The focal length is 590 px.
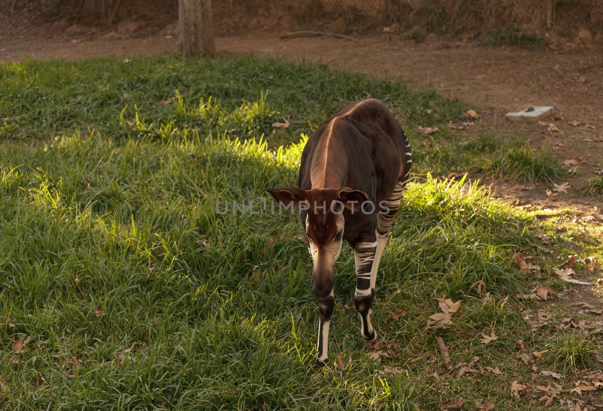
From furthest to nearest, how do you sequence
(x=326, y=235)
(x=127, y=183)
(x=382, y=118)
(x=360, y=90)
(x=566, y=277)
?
1. (x=360, y=90)
2. (x=127, y=183)
3. (x=566, y=277)
4. (x=382, y=118)
5. (x=326, y=235)

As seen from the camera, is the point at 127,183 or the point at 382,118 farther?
the point at 127,183

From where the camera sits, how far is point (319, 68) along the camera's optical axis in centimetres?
927

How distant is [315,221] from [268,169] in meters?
2.93

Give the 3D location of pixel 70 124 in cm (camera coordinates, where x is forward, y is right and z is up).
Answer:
(770, -303, 105)

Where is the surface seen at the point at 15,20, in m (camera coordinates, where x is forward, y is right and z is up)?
(12.91, -6.29, 4.06)

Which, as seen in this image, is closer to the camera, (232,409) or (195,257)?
(232,409)

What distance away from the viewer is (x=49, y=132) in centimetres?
748

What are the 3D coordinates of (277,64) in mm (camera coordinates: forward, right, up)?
(9109, -371, 2190)

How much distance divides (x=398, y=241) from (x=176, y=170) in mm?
2366

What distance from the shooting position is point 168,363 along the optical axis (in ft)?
12.1

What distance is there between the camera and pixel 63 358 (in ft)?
12.9

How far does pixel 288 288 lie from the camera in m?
4.56

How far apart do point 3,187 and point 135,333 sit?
8.19 ft

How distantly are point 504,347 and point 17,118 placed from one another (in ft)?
21.5

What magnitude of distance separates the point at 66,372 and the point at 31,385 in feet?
0.73

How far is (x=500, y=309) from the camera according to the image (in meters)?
4.53

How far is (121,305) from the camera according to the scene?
4.34 m

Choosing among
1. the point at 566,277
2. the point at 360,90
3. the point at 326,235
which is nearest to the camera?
the point at 326,235

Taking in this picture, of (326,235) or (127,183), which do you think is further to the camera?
(127,183)

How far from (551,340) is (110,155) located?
458cm

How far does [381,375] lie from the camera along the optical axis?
12.8 ft

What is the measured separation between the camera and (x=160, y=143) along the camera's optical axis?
7.18 m
